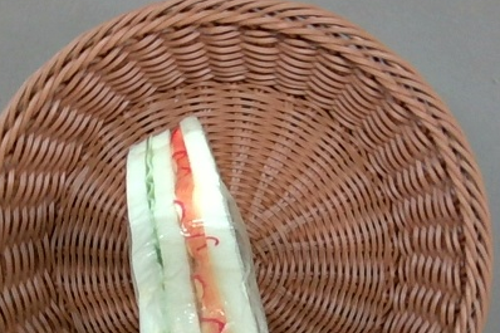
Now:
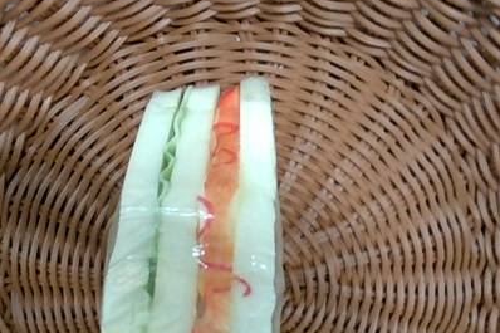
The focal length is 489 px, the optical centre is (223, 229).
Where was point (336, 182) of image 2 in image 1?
[267, 175]
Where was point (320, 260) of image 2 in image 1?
[272, 230]
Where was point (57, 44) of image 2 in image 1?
[61, 138]
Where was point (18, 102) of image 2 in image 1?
[45, 182]
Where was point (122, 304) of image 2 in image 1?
[145, 271]
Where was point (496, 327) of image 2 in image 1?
[408, 241]
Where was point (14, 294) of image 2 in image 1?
[73, 313]
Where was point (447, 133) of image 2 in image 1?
[333, 121]
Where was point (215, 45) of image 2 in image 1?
[162, 109]
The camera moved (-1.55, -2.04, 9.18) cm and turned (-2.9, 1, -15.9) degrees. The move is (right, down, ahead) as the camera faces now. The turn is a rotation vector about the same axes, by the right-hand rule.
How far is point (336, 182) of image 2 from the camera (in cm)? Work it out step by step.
Same point in image 1: (267, 175)
Lens distortion: small
Without the rotation = (267, 175) rotated by (2.9, -1, 15.9) degrees = (275, 163)
Disparity in x = 275 - 336 = -61 px
Pixels from centre = 275 - 223 = 52 px
Depth = (focal length * move right - pixels from centre * move ahead) / disparity = (489 * (-1.55) - 52 * 9.18) / (-61) = (-757.95 - 477.36) / (-61) = -1235.31 / (-61) = 20.3 cm
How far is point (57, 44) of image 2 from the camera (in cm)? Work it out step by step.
Same point in image 1: (61, 138)
Lens distortion: small
Without the rotation = (61, 138) rotated by (2.9, -1, 15.9) degrees = (85, 69)
Disparity in x = 85 - 57 = 28 px
Pixels from centre = 85 - 223 = -138 px
Depth = (focal length * move right - pixels from centre * move ahead) / disparity = (489 * (-1.55) - (-138) * 9.18) / 28 = (-757.95 - (-1266.84)) / 28 = 508.89 / 28 = 18.2 cm
